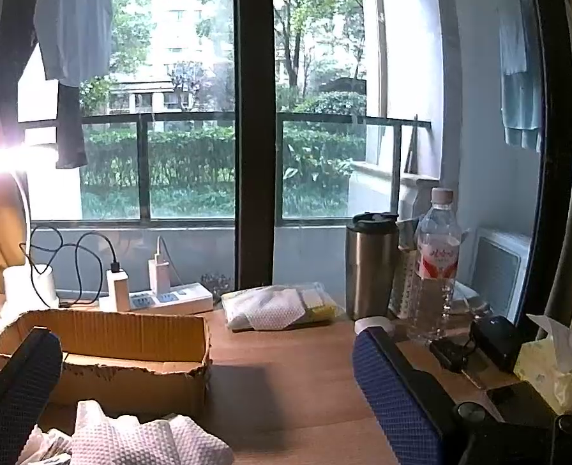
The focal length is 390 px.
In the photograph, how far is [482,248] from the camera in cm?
212.3

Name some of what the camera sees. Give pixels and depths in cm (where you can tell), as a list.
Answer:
- white paper towel (143,453): 25.9 cm
- cardboard box (111,364)

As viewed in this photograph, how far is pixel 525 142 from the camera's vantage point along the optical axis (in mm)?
1616

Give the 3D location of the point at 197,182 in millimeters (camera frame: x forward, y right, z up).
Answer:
(803, -184, 104)

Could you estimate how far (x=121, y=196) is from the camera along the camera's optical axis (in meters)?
0.811

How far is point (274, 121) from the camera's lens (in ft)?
2.349

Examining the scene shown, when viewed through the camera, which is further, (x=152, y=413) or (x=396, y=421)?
(x=152, y=413)

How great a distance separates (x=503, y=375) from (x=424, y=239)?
22.6 cm

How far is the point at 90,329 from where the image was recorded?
0.472 meters

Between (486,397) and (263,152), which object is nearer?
(486,397)

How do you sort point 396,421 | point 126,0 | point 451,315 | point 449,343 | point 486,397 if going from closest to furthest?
point 396,421
point 486,397
point 449,343
point 451,315
point 126,0

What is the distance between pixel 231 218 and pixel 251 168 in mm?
137

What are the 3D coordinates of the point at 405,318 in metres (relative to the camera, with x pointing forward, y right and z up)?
(0.632, 0.204, -0.142)

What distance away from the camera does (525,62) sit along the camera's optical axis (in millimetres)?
1399

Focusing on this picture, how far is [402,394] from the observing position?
0.091 m

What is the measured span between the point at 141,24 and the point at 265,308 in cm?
63.1

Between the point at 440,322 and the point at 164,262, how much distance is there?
18.21 inches

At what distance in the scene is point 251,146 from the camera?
0.720 meters
